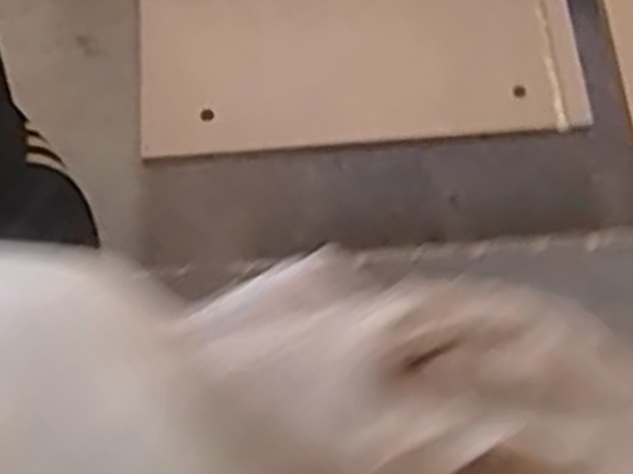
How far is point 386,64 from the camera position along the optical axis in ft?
2.74

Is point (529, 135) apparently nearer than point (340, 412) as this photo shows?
No

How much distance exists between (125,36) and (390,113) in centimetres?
47.2

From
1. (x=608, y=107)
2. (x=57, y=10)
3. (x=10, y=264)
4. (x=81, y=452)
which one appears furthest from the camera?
(x=57, y=10)

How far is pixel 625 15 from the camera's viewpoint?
820 mm

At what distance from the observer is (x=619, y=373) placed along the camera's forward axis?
0.29 meters

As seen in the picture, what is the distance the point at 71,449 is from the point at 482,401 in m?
0.10

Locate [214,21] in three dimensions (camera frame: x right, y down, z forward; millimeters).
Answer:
(-82, -174, 843)

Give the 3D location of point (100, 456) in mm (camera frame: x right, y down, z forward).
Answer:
(-48, 49, 236)

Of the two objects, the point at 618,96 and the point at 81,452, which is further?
the point at 618,96

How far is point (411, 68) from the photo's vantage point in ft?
2.73

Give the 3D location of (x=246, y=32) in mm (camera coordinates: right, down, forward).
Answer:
(-56, -164, 842)

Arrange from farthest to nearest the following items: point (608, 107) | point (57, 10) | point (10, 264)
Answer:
point (57, 10)
point (608, 107)
point (10, 264)

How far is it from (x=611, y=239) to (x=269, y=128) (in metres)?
0.51

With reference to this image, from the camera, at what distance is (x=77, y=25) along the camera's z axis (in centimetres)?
114.7

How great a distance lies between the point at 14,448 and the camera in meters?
0.23

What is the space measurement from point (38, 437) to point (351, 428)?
69mm

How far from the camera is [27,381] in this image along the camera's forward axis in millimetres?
236

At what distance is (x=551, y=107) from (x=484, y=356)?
573 mm

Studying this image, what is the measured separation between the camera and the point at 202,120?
0.81 metres

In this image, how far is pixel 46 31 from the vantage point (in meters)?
1.12

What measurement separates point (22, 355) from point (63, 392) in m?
0.01
